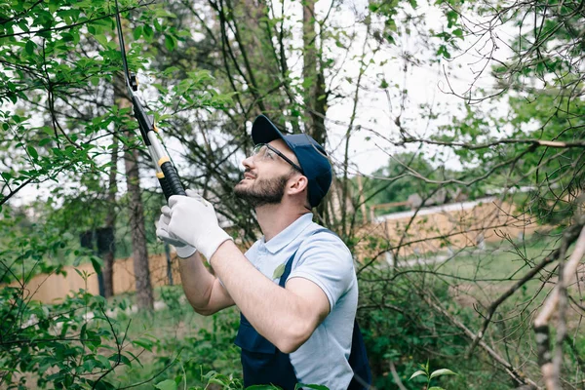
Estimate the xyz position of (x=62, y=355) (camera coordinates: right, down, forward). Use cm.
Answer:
(-115, 81, 253)

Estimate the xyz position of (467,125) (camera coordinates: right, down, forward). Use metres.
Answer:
(1.84, -0.73, 5.31)

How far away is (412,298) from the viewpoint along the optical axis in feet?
17.2

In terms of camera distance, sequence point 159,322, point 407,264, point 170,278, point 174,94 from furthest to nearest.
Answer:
point 159,322
point 170,278
point 407,264
point 174,94

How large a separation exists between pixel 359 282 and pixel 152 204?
2554mm

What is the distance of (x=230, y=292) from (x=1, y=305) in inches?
82.3

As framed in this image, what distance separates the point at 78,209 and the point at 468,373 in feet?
16.2

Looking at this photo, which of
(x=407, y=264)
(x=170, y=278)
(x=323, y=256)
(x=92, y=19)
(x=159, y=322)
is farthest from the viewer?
(x=159, y=322)

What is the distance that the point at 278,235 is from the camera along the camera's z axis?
91.4 inches

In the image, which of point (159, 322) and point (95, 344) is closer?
point (95, 344)

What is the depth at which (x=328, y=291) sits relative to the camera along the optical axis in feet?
5.76

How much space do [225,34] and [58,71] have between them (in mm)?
2641

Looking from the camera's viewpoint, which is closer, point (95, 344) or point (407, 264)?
point (95, 344)

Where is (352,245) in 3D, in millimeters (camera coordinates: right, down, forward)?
(614, 514, 5160)

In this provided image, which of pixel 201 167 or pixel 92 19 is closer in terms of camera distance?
pixel 92 19

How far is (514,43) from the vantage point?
258 centimetres

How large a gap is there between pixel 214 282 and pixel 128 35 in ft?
15.8

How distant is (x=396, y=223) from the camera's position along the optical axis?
591 centimetres

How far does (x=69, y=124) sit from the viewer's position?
20.1 feet

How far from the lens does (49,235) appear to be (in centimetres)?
379

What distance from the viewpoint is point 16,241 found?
4328 mm

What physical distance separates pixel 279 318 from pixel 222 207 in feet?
13.1

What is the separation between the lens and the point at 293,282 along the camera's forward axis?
5.74ft
